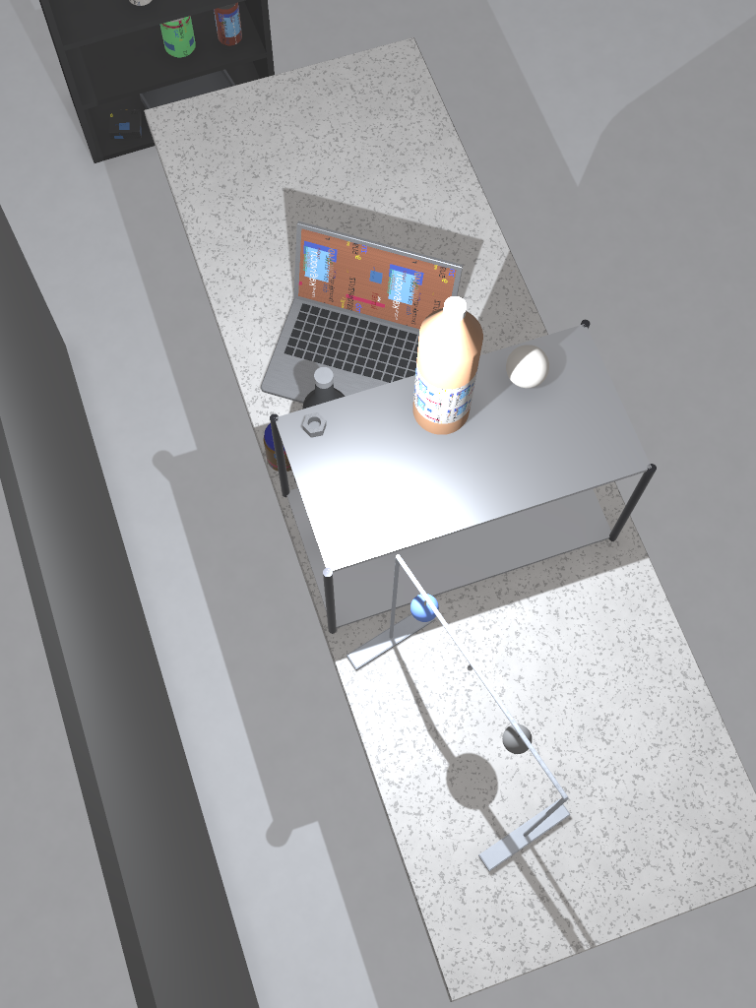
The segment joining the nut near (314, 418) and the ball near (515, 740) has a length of 0.58 meters.
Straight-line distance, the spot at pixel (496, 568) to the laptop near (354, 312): 0.56 meters.
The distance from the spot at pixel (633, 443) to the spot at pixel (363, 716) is 0.63 meters.
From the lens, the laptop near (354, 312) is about 2.30 meters away.
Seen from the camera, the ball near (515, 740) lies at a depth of 1.63 meters.
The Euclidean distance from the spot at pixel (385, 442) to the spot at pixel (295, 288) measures 0.54 meters.
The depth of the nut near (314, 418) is 1.88 meters.
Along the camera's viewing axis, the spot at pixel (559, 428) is 1.89 meters out.
